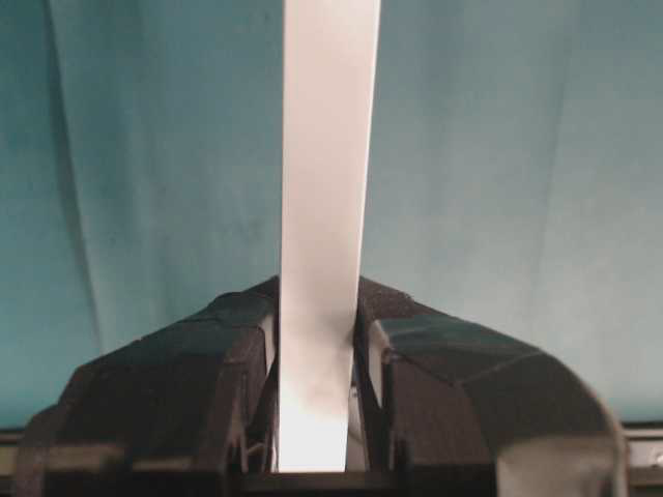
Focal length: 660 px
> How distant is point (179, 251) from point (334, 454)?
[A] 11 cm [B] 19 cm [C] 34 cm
[C] 34 cm
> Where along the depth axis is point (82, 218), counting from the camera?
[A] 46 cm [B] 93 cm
[A] 46 cm
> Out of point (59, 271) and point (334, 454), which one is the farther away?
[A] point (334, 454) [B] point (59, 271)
[B] point (59, 271)
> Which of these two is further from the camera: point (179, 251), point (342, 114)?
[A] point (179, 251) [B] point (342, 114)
[A] point (179, 251)
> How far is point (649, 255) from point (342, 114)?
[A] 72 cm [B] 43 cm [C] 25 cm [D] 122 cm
[B] 43 cm
